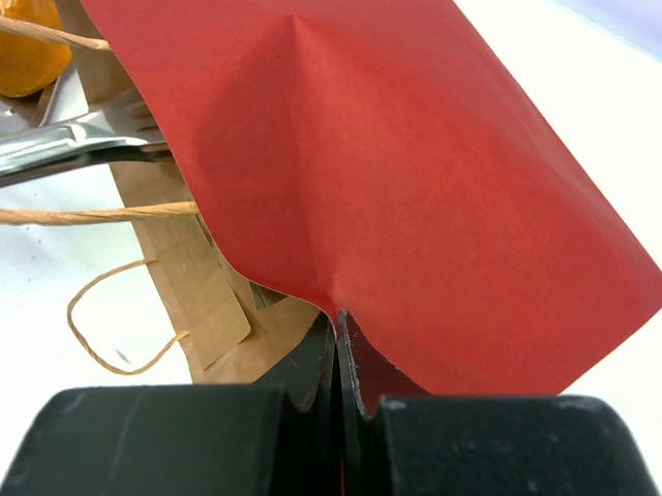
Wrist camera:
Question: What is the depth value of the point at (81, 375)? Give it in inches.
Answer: 13.0

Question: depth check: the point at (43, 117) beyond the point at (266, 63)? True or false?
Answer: True.

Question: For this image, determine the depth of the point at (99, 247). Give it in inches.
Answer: 14.2

